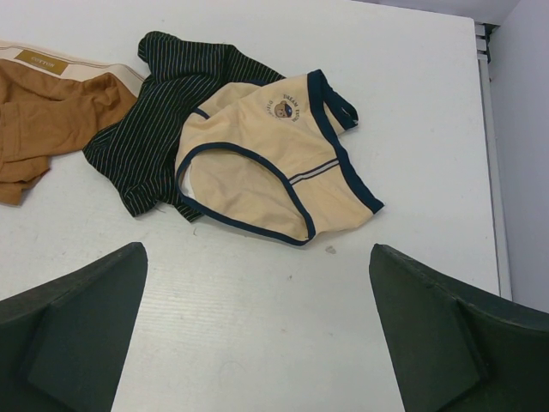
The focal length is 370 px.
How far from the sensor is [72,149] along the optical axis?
1.385 feet

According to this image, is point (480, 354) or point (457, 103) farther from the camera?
point (457, 103)

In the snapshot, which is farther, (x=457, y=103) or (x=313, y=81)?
(x=457, y=103)

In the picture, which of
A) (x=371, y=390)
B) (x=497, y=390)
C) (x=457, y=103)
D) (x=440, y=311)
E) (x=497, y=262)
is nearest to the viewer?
(x=497, y=390)

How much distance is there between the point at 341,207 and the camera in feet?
1.34

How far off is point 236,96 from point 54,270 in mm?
273

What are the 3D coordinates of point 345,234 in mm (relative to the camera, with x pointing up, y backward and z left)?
(-31, -408, -77)

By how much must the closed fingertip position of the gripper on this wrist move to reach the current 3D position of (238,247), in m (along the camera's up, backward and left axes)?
(-0.026, -0.246, 0.032)

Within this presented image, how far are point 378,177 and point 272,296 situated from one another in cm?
18.6

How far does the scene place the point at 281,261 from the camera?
39.2 cm

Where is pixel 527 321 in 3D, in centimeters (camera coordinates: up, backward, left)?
(-2.2, -7.0, -4.7)

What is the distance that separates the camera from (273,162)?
0.41 metres

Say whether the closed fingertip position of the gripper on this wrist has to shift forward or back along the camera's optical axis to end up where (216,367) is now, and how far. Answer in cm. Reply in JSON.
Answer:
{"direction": "forward", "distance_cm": 20.0}

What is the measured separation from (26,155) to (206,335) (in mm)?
282

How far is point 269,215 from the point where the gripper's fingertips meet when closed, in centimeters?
24.0

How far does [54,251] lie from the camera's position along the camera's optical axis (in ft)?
1.25

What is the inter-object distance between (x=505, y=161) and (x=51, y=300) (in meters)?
0.55

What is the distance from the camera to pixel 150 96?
0.41 metres

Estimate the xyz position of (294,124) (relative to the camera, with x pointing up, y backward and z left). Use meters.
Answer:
(0.093, -0.424, -0.023)

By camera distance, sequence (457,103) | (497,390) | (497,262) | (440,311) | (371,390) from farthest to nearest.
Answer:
(457,103) > (497,262) > (371,390) > (440,311) > (497,390)

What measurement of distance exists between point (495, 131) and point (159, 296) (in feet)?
1.61

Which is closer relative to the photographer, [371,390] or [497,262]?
[371,390]

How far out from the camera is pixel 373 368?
14.10 inches

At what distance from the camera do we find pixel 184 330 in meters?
0.36

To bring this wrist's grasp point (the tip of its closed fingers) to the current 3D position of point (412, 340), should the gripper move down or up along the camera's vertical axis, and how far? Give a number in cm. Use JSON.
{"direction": "down", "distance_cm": 2.1}

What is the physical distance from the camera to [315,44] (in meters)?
0.51

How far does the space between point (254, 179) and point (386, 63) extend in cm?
25.5
